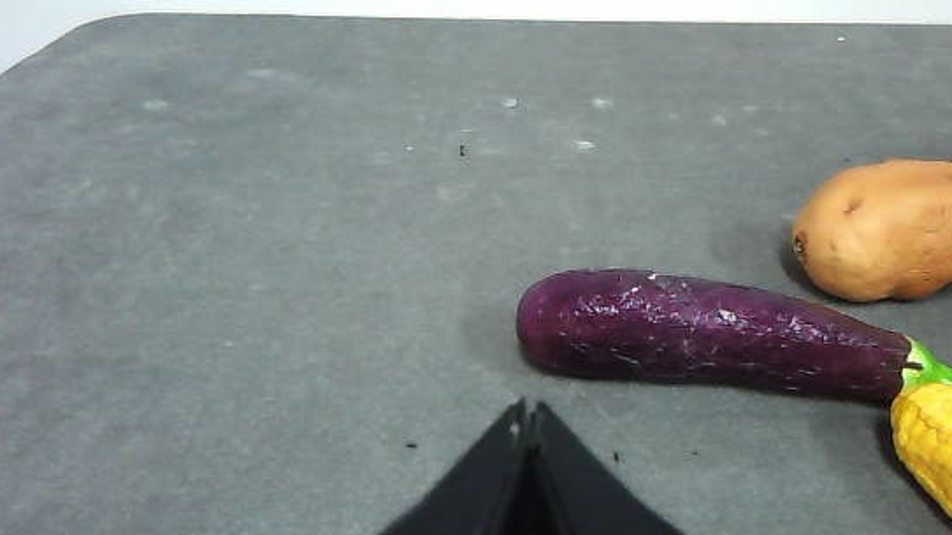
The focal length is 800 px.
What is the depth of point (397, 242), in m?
0.398
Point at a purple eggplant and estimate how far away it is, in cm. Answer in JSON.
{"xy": [710, 334], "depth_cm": 29.6}
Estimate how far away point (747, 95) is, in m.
0.581
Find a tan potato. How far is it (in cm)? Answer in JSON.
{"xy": [903, 227], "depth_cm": 34.0}
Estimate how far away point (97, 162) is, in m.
0.465
